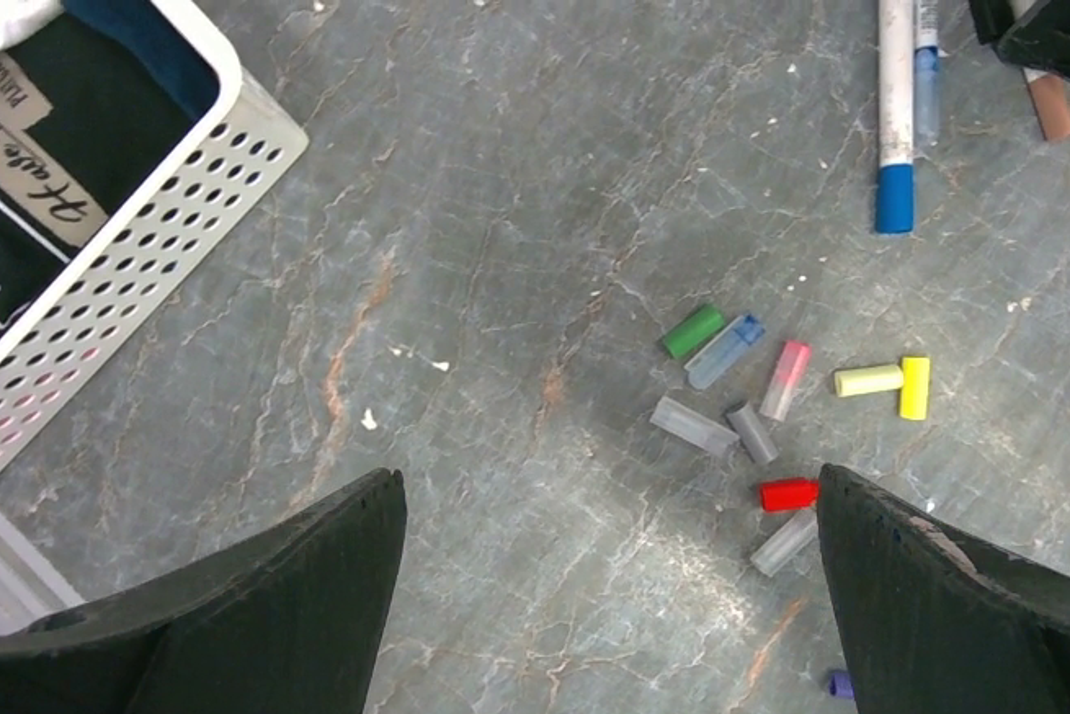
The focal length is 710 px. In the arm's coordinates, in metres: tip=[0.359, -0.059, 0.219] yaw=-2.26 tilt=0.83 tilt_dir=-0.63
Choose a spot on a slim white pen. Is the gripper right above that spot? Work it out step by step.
Slim white pen: pixel (897, 66)
Where the gripper would land: (641, 407)
Offset right in the picture ≈ 0.121 m
Offset up in the picture ≈ 0.160 m
Picture right, in the arm's axes = (cos(yaw), sin(yaw)) = (cos(-2.26), sin(-2.26)) = (-0.636, -0.772)
Picture up, in the arm's axes = (-sin(yaw), cos(yaw)) = (0.772, -0.636)
Move = offset right * picture right + offset up * picture up = 0.121 * (-0.636, -0.772) + 0.160 * (0.772, -0.636) = (0.047, -0.195) m
New position = tip + move = (0.359, -0.059) + (0.047, -0.195) = (0.406, -0.254) m
Distance to move = sqrt(0.047^2 + (-0.195)^2) = 0.201 m
Lined up (within 0.02 m)? 0.201 >= 0.02, so no
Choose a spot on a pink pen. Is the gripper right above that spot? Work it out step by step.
Pink pen: pixel (791, 366)
Where the gripper would land: (641, 407)
Offset right in the picture ≈ 0.073 m
Offset up in the picture ≈ 0.020 m
Picture right, in the arm's axes = (cos(yaw), sin(yaw)) = (cos(-2.26), sin(-2.26)) = (-0.636, -0.772)
Picture up, in the arm's axes = (-sin(yaw), cos(yaw)) = (0.772, -0.636)
Move = offset right * picture right + offset up * picture up = 0.073 * (-0.636, -0.772) + 0.020 * (0.772, -0.636) = (-0.031, -0.069) m
New position = tip + move = (0.359, -0.059) + (-0.031, -0.069) = (0.328, -0.128) m
Distance to move = sqrt((-0.031)^2 + (-0.069)^2) = 0.076 m
Lined up (within 0.02 m)? 0.076 >= 0.02, so no
